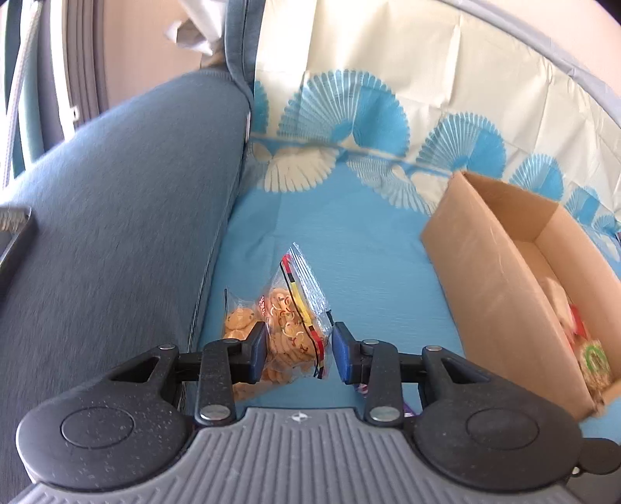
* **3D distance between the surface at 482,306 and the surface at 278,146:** 44 centimetres
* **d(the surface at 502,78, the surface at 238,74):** 59 centimetres
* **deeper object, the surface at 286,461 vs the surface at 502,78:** The surface at 502,78
